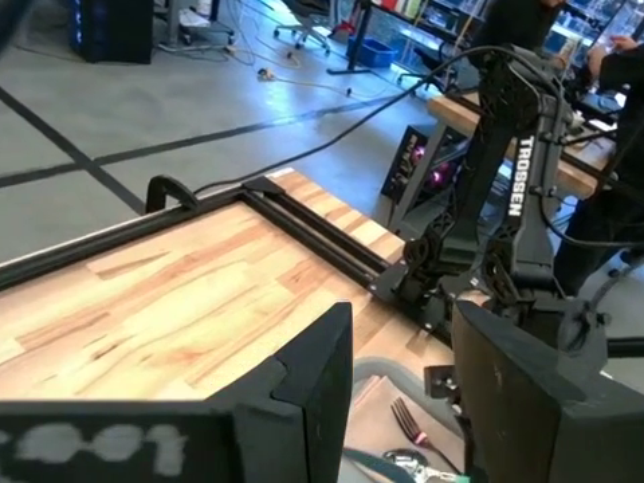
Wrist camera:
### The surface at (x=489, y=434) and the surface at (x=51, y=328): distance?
0.569 m

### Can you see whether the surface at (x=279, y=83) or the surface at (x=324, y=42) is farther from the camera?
the surface at (x=324, y=42)

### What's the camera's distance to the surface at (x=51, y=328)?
0.531 m

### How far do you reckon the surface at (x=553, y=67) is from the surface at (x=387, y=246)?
0.431 m

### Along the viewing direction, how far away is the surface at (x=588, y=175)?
1.740 m

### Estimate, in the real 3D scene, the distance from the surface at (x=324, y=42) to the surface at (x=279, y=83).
1.464 m

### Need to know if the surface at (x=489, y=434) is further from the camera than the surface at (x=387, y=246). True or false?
false

